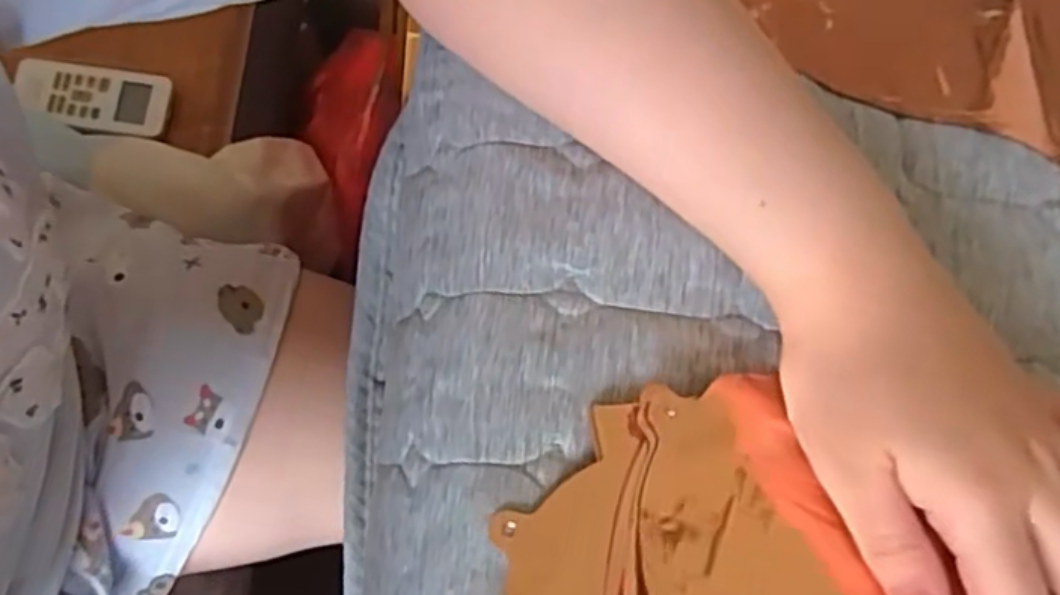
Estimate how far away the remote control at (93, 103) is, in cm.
73.9
